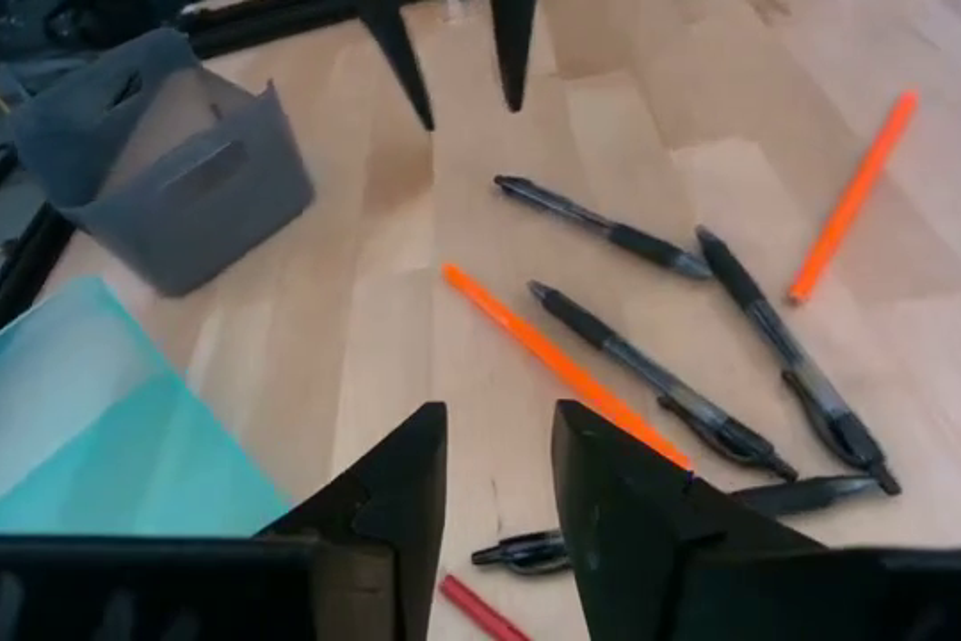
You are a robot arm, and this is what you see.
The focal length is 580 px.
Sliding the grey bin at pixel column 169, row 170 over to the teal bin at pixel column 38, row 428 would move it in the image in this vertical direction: down.
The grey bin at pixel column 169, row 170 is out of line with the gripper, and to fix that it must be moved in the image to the right.
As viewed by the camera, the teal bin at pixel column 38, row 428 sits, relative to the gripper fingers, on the left.
